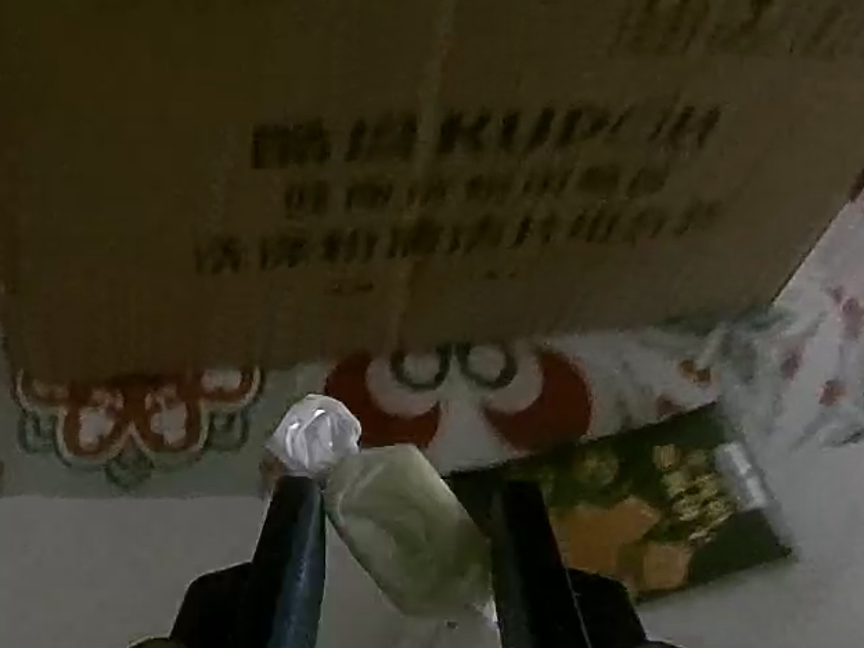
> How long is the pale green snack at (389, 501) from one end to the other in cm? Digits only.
2.8
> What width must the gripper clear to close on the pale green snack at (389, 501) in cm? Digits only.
1.7
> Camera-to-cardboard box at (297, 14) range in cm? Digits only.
13.8
